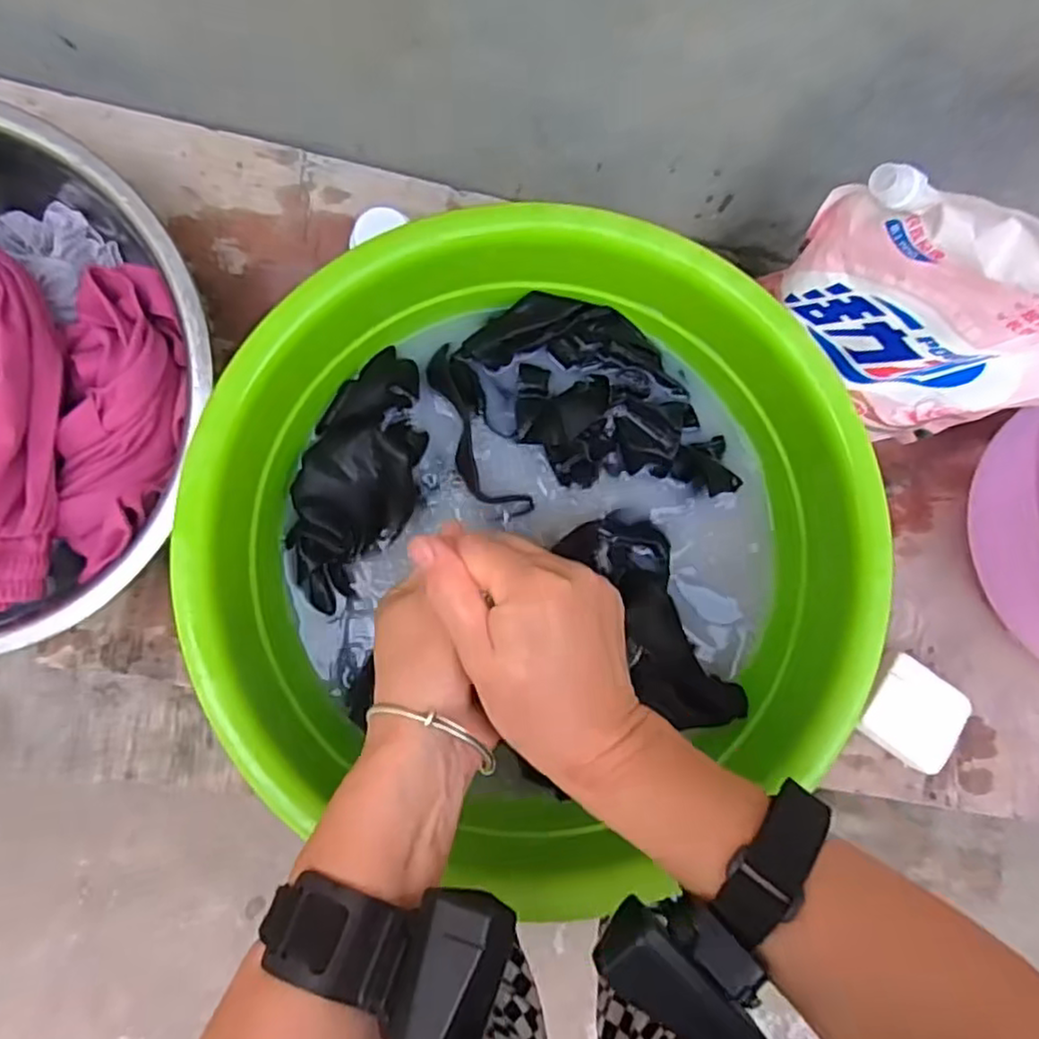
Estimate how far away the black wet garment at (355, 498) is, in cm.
48.3
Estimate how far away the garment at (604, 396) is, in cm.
48.5
